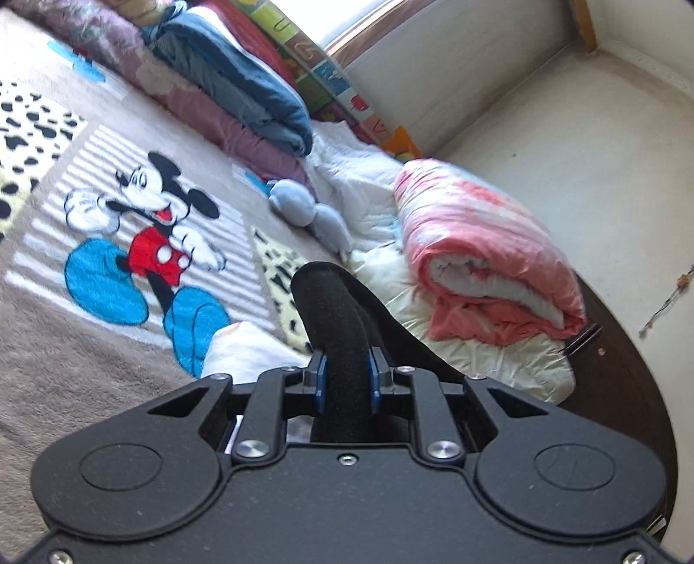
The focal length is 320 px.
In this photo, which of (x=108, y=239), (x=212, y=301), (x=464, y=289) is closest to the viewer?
(x=108, y=239)

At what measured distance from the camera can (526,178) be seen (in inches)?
49.21

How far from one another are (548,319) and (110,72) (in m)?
1.167

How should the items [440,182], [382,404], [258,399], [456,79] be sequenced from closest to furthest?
[258,399]
[382,404]
[440,182]
[456,79]

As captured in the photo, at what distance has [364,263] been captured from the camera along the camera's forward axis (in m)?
0.778

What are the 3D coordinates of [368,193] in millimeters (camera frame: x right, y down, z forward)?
(54, -259, 936)

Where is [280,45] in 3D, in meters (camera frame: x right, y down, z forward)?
(-0.249, -0.844, 0.921)

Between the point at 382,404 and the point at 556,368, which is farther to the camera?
the point at 556,368

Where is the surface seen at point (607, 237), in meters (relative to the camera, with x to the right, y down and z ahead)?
(0.995, -0.165, 0.951)

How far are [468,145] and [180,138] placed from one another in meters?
1.415

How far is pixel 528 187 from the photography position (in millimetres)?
1230

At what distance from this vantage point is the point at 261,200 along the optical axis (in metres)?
0.640

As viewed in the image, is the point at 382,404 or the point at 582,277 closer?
the point at 382,404

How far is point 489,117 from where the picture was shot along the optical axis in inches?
57.49

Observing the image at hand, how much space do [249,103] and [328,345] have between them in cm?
76.3

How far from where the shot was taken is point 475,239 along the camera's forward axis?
2.094 ft

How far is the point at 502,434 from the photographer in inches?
2.45

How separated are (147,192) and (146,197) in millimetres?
11

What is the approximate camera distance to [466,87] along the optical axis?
1.350 m

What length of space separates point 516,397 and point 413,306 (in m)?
0.640

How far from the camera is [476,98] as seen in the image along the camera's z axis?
55.51 inches

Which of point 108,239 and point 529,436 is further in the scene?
point 108,239

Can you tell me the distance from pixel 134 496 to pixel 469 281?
696 millimetres
